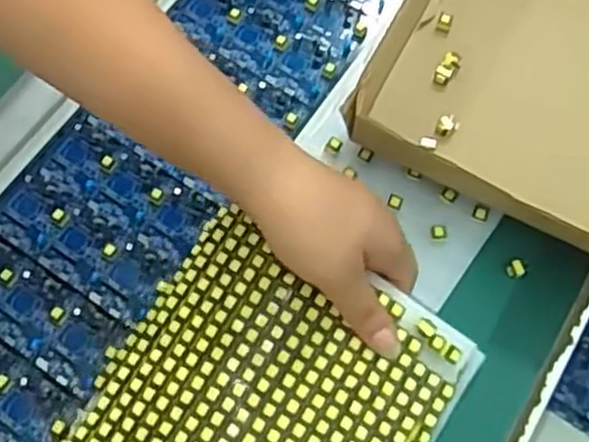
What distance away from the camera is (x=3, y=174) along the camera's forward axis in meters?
0.528

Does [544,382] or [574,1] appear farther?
[574,1]

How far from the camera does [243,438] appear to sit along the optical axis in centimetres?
42.0

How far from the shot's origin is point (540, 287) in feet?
1.612

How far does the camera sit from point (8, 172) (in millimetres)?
529

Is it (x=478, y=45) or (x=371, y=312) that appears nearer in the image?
(x=371, y=312)

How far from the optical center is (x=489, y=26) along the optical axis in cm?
51.9

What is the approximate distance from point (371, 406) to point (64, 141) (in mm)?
276

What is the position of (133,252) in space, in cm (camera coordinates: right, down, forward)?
(-10.5, 1.9, 51.1)

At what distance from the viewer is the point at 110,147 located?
0.537 metres

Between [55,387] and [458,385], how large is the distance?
0.238 m

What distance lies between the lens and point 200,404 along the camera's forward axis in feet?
1.397

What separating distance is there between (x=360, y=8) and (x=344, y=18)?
0.053 feet

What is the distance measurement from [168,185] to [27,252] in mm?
100

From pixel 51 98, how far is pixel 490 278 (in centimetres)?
31.5

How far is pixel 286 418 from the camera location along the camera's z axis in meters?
0.426

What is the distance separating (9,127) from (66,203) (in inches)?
2.56

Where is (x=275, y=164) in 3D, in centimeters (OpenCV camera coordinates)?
(-0.9, -2.8, 38.3)

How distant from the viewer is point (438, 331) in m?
0.445

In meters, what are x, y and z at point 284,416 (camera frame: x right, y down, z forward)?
(-0.005, 0.103, 0.426)
